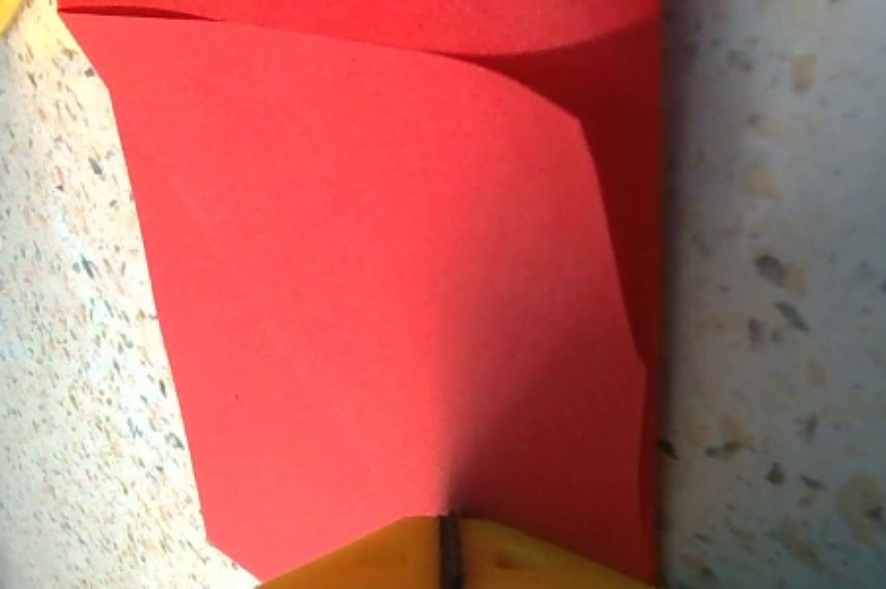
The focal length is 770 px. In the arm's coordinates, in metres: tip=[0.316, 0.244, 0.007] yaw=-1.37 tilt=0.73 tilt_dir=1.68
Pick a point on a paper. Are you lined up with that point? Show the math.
Paper: pixel (384, 287)
Spot straight below the gripper: (467, 551)
Offset right in the image ≈ -0.009 m
Offset up in the image ≈ 0.033 m
Image right, in the arm's axes = (cos(yaw), sin(yaw)) = (cos(-1.37), sin(-1.37)) = (0.199, -0.980)
Image up, in the arm's axes = (-sin(yaw), cos(yaw)) = (0.980, 0.199)
Move = offset right × image right + offset up × image up = -0.009 × (0.199, -0.980) + 0.033 × (0.980, 0.199) = (0.031, 0.015) m
Target = tip + move = (0.316, 0.244) + (0.031, 0.015) = (0.347, 0.259) m
Distance to move = √(0.031² + 0.015²) = 0.034 m
Lined up (within 0.02 m)? 0.034 ≥ 0.02, so no
